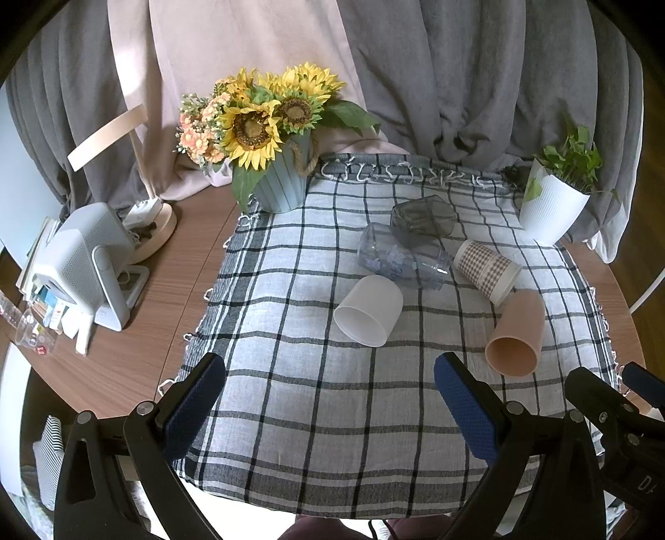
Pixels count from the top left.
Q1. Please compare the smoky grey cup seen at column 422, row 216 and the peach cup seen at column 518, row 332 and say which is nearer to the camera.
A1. The peach cup.

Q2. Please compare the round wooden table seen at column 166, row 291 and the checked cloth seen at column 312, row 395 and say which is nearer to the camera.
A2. The checked cloth.

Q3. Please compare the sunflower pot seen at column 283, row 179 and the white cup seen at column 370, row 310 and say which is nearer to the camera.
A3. The white cup.

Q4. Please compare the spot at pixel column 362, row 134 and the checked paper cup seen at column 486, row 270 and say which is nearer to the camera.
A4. The checked paper cup seen at column 486, row 270.

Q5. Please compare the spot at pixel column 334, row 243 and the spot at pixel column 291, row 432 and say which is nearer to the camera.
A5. The spot at pixel column 291, row 432.

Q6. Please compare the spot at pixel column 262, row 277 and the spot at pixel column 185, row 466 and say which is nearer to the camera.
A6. The spot at pixel column 185, row 466.

